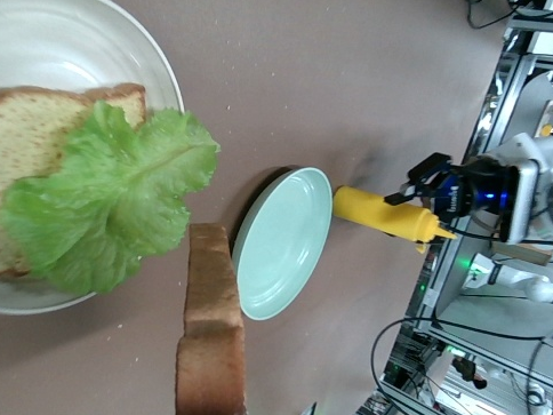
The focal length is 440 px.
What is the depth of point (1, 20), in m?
0.232
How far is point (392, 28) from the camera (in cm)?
62.6
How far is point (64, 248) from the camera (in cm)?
28.4
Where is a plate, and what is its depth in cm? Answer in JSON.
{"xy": [46, 33], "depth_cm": 25.6}
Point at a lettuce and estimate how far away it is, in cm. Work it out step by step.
Position in the image: (83, 222)
Edge pixels: (33, 274), (195, 117)
Size in pixels = sqrt((195 - 33)**2 + (274 - 117)**2) = 226 px
Actual size ~ 16.2 cm
Distance = focal length * actual size / size in pixels = 440 * 16.2 / 226 = 31.5 cm
